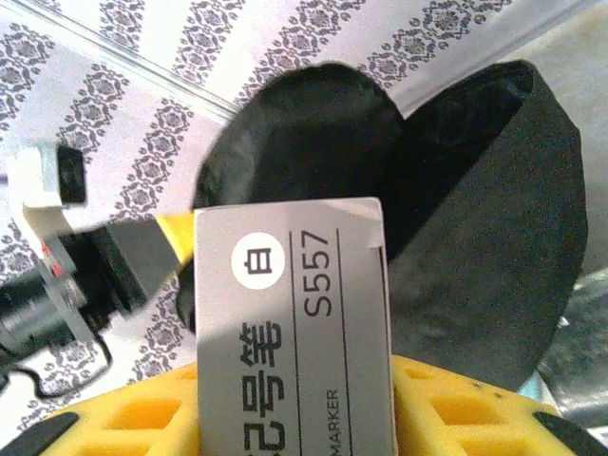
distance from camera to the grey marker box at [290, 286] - 6 cm.
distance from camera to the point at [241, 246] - 6 cm.
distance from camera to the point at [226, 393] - 6 cm.
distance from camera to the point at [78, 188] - 27 cm.
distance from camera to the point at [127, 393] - 7 cm.
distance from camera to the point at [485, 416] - 7 cm.
